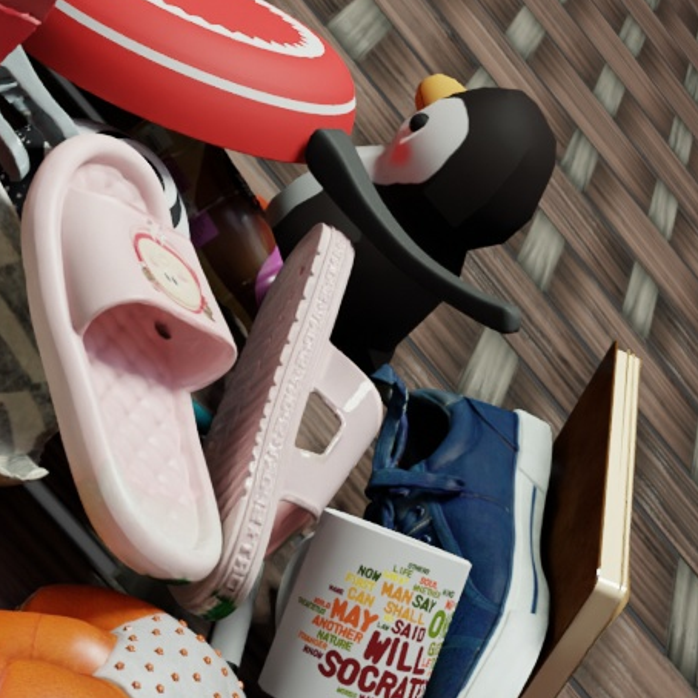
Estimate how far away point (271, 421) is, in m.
0.669
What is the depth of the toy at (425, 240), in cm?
86.7
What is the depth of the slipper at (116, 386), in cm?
61.4
